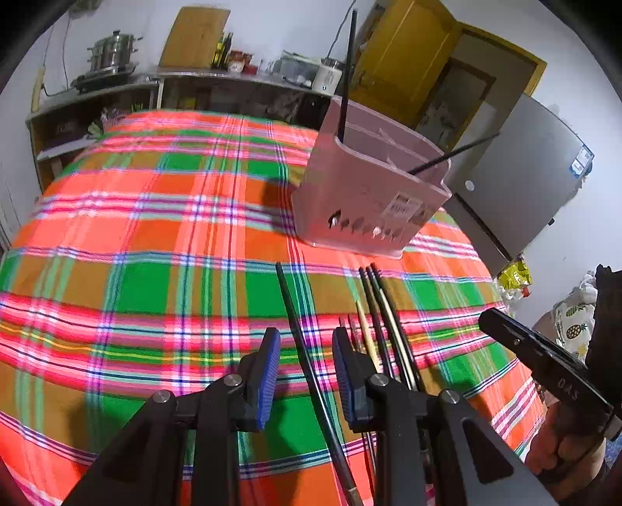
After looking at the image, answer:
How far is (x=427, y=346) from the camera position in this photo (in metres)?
0.221

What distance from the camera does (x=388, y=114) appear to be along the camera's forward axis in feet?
4.984

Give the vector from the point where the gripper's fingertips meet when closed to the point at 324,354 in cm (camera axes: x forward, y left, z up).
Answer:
(5.0, -1.3, -3.0)

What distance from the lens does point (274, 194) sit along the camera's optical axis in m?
0.281

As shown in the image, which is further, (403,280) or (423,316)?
(403,280)

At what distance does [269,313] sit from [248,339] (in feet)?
0.095

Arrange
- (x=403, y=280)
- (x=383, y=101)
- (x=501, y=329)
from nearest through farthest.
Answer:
(x=501, y=329) → (x=403, y=280) → (x=383, y=101)

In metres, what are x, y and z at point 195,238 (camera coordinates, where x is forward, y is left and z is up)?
(0.198, 0.102, 0.031)

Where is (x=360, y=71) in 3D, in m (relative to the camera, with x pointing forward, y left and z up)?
(1.116, -0.336, 1.303)

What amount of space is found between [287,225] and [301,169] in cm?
12.2

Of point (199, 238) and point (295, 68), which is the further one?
point (295, 68)

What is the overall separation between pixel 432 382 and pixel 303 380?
133mm

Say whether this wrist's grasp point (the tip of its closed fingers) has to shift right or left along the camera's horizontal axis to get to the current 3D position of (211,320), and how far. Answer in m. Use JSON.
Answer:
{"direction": "left", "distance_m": 0.071}

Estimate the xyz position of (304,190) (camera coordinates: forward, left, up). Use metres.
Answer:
(0.261, 0.005, 0.093)

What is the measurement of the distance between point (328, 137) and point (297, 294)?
150 millimetres

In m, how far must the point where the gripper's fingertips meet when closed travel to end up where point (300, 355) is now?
0.052

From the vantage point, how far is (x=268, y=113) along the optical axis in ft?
4.459

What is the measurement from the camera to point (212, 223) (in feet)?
0.707

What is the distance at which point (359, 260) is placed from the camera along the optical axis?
265 mm

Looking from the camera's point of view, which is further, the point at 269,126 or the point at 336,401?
the point at 269,126

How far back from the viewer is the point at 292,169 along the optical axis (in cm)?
31.9

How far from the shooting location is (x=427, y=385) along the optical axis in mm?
190

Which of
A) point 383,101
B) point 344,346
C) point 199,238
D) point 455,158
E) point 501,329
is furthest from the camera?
point 455,158

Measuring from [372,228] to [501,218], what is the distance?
3.655 feet

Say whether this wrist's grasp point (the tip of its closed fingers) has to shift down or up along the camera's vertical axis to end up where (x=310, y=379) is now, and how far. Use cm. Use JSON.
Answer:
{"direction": "down", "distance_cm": 4.4}

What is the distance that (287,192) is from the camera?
295 millimetres

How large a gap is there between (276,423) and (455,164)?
10.696 ft
